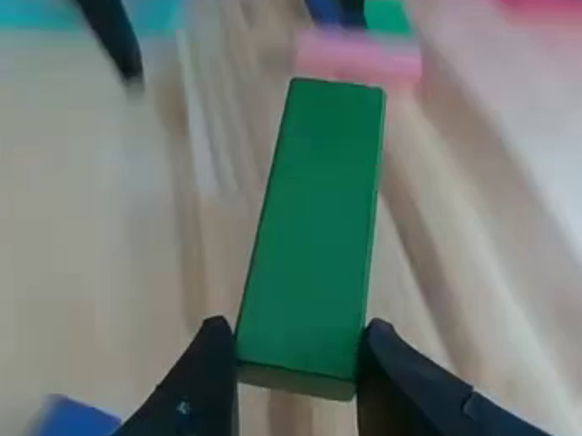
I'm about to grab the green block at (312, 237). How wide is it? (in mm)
24mm
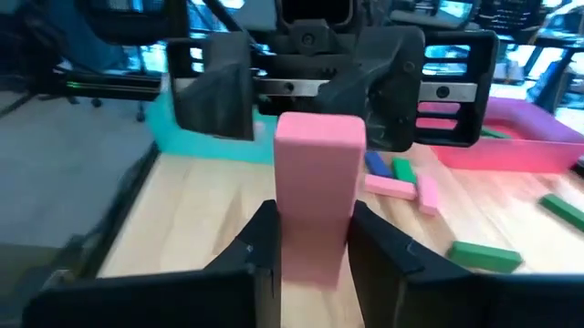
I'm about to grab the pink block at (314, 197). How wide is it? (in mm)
24mm
